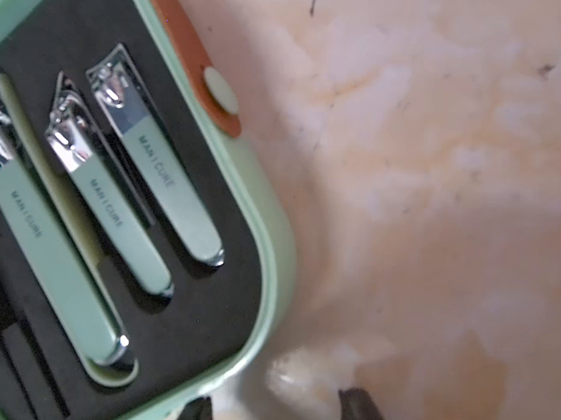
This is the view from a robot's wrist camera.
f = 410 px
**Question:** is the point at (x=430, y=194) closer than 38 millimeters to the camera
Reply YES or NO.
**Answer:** NO.

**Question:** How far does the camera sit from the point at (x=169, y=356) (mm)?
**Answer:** 103

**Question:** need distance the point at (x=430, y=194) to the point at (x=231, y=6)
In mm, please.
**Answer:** 67

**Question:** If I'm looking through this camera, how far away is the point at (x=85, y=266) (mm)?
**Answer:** 109

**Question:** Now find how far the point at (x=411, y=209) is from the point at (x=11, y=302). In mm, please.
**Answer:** 115

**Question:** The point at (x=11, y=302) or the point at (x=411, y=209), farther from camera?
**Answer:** point at (x=11, y=302)

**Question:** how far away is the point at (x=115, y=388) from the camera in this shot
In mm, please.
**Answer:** 110

